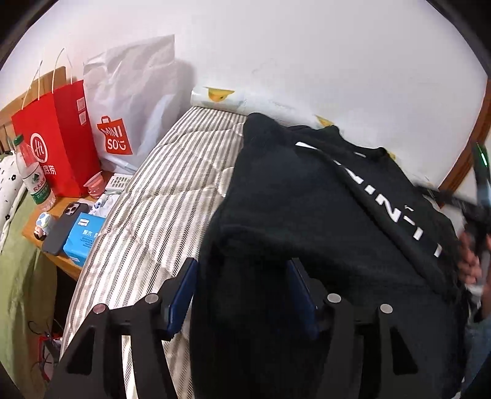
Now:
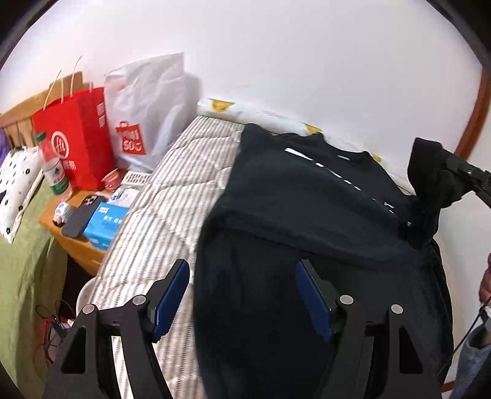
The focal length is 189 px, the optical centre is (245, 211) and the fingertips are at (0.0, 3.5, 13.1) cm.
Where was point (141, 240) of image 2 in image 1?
[121, 262]
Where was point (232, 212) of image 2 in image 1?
[236, 226]
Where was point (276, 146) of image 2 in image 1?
[285, 140]
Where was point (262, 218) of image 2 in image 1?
[270, 232]
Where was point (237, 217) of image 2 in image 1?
[242, 232]
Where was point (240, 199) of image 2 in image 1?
[245, 209]
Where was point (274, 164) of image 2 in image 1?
[284, 164]
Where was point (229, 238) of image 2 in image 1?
[232, 259]
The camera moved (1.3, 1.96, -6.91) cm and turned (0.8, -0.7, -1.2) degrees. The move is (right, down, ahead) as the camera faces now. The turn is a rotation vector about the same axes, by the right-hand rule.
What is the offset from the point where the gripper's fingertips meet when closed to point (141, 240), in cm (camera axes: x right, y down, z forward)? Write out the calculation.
In image 1: (121, 262)
Lens distortion: too large to triangulate
Depth by eye ≈ 19.4 cm
Right of the camera ≈ -12.0 cm
Down from the camera ≈ 3.3 cm
From the fingertips = (right, down, depth) − fingertips = (-12.0, 3.3, 19.4) − (0.0, 3.5, 13.1) = (-12.0, -0.2, 6.3) cm
If I closed now, would that point be between the fingertips? no
